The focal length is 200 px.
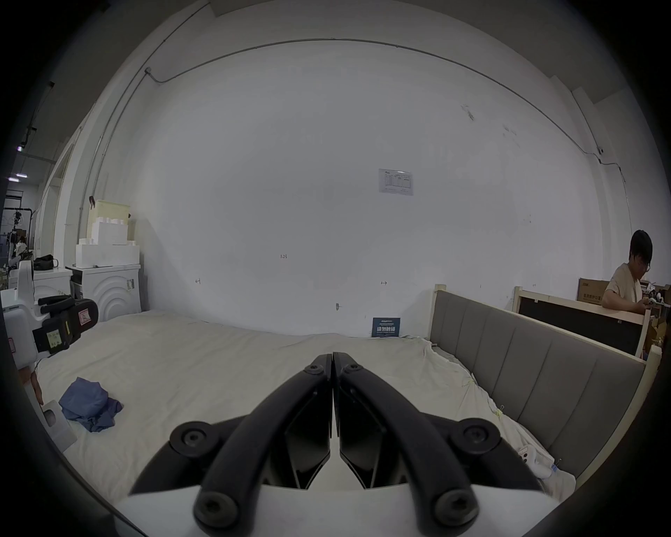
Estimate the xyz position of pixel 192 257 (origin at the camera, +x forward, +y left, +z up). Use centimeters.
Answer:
(116.5, 101.5, 8.3)

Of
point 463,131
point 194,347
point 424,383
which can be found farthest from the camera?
point 463,131

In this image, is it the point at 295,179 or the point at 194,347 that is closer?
the point at 194,347

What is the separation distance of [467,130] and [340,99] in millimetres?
1042

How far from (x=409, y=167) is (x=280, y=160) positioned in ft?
2.77

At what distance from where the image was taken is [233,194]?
3.756 feet

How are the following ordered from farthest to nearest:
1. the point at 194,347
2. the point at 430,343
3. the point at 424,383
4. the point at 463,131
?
the point at 463,131 > the point at 430,343 > the point at 194,347 > the point at 424,383

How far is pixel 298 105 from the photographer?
110.7 cm

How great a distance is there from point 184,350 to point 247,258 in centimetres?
66.5

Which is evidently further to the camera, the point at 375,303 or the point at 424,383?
the point at 375,303

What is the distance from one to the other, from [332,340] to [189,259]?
1132 millimetres

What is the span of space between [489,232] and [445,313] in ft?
2.56

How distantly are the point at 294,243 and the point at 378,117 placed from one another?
107.0 cm

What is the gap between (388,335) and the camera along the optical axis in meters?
1.19

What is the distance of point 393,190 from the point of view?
3.759ft

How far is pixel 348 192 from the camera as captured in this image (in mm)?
1147

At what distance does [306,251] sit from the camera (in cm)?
116.5

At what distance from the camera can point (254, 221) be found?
3.789ft

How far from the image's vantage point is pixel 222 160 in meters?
1.13

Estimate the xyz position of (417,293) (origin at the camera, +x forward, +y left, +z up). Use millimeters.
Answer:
(1177, -515, -152)

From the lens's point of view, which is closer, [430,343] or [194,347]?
[194,347]

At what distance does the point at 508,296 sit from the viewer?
117.8cm

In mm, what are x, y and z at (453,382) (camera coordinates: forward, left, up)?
(579, -438, -427)
